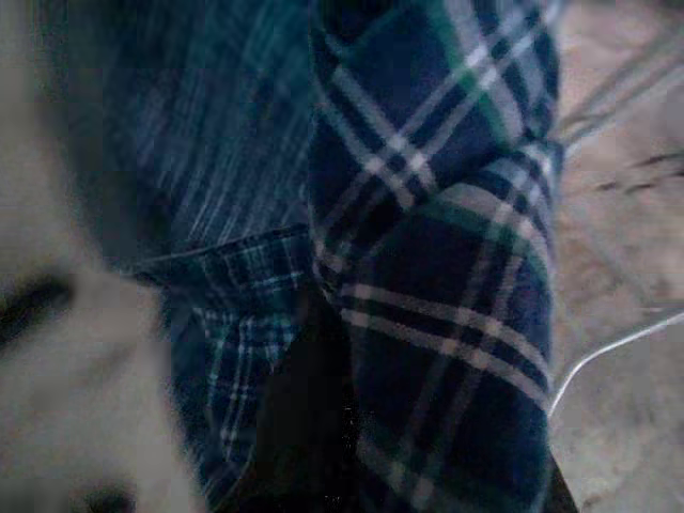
The distance from the camera to the spot at <81, 367> comes out to 26in.
Of the spot at <506, 136> and the spot at <115, 418>, the shallower in depth is the spot at <506, 136>.
The camera is separated from the spot at <632, 467> by 33in.
Relative to the camera, the spot at <330, 297> sits at a depth of 3in.
Measured in 3D, the distance from the spot at <506, 136> to the spot at <632, 467> is 41in.
The direct distance between the spot at <81, 367> and the spot at <330, 297> works out to 28in.
Measured in 3D, the distance from the spot at <115, 418> to the spot at <387, 185> is 28in.
